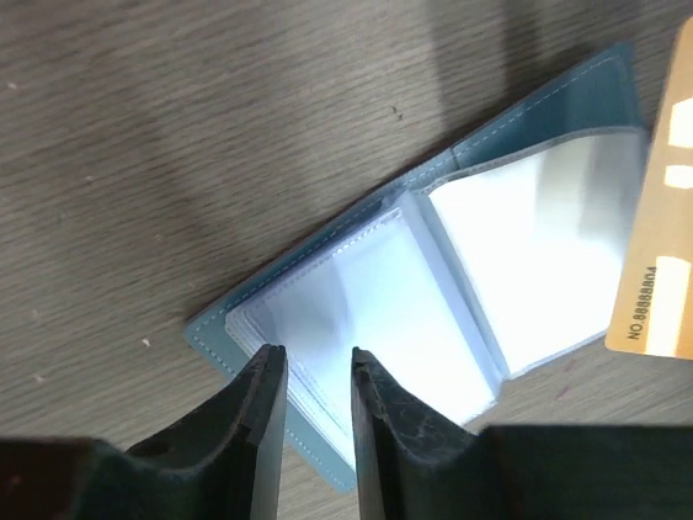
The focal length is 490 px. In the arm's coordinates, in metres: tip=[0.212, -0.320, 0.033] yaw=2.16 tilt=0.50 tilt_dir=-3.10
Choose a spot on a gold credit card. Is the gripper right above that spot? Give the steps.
Gold credit card: at (666, 311)
Going straight down, the gripper lands at: (309, 342)
Error right in the image ≈ 0.088 m
Error up in the image ≈ 0.023 m
Image right, in the arm's axes = (cos(yaw), sin(yaw)) = (cos(2.16), sin(2.16)) = (-0.556, 0.831)
Image up, in the arm's axes = (-sin(yaw), cos(yaw)) = (-0.831, -0.556)
Move = error right × image right + error up × image up = 0.088 × (-0.556, 0.831) + 0.023 × (-0.831, -0.556) = (-0.068, 0.060) m
Goal = tip + move = (0.212, -0.320) + (-0.068, 0.060) = (0.144, -0.260) m
Distance to move = √((-0.068)² + 0.060²) = 0.091 m
Lined up (within 0.02 m)? 0.091 ≥ 0.02, so no
